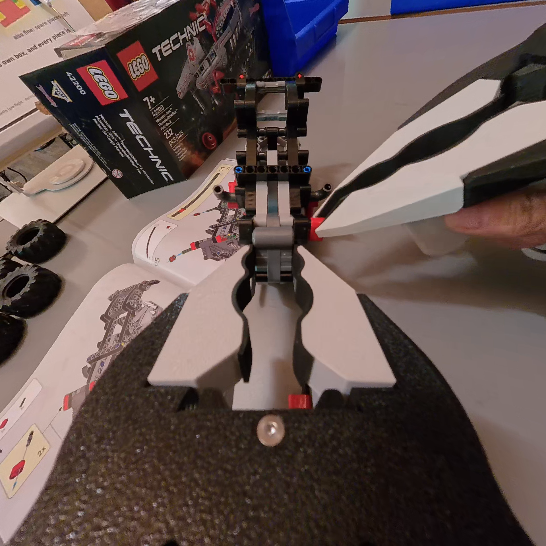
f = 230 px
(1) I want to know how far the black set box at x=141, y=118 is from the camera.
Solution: 24.9 centimetres.
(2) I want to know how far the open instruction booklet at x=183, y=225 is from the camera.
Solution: 25.3 centimetres.
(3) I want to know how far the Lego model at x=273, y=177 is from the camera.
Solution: 16.5 centimetres.
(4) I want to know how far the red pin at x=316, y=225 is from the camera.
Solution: 13.5 centimetres.
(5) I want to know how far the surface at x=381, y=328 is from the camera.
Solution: 8.0 centimetres.
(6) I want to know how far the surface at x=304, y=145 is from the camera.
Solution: 30.4 centimetres.
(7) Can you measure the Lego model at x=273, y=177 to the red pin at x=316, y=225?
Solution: 5.6 centimetres.
